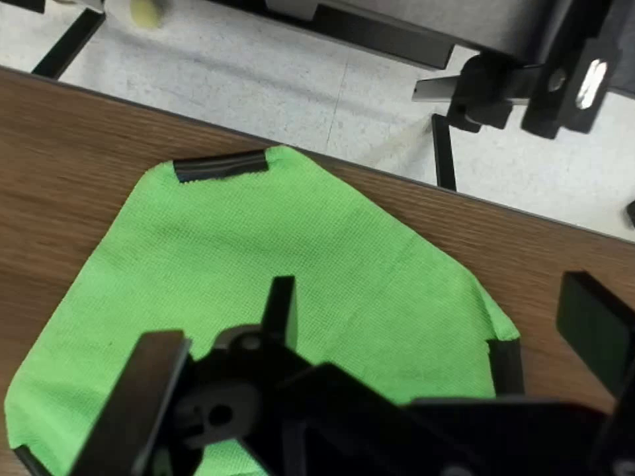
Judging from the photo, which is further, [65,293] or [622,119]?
[622,119]

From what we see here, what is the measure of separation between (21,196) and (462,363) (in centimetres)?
27.0

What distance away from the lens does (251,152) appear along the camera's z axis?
26.3 cm

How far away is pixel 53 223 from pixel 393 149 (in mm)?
802

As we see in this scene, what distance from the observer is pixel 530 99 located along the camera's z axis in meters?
0.199

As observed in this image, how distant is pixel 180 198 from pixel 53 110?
7.6cm

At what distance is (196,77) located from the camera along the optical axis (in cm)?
95.0

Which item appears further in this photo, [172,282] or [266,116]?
[266,116]

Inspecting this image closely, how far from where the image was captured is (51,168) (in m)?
0.268

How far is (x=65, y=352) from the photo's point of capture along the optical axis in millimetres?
294

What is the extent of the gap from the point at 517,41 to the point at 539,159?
85.1 cm

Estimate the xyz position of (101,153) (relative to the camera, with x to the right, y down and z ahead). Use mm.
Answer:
(-114, -45, 266)

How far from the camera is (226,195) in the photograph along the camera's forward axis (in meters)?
0.270

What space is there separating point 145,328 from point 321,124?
0.754 metres

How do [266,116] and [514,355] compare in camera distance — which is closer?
[514,355]

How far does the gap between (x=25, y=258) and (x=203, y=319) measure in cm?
10.2

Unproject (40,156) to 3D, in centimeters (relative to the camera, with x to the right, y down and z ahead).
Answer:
(-14.5, -4.3, 26.6)

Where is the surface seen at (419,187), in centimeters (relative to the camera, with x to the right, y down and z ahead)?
(5.8, -2.9, 27.4)

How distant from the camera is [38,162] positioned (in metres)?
0.267

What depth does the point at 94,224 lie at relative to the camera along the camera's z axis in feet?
0.909

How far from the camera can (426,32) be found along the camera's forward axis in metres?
0.218
